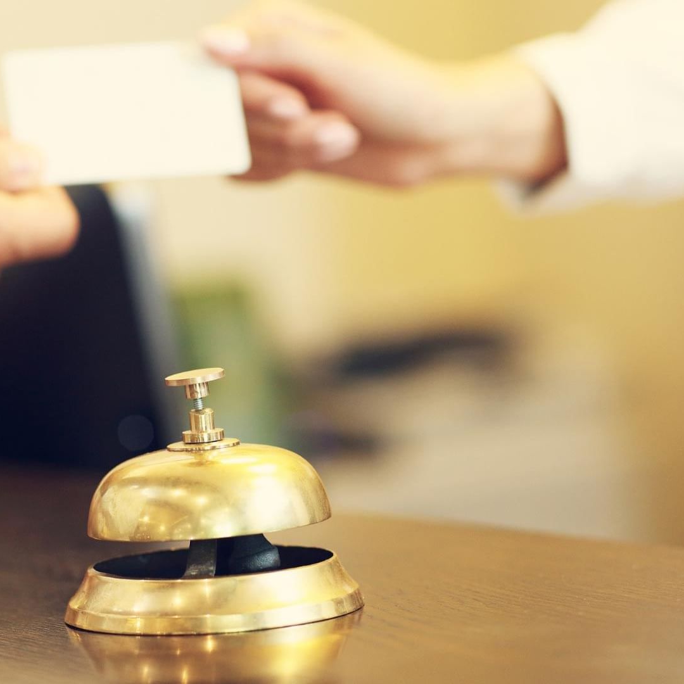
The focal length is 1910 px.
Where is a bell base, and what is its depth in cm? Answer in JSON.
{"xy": [210, 598], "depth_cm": 52.3}
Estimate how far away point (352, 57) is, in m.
0.879
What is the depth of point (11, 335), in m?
1.288
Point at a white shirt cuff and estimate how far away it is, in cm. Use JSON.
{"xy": [581, 125], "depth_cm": 91.0}
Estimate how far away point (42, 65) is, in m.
0.755
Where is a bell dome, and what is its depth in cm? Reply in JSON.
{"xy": [208, 496], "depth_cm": 53.1}
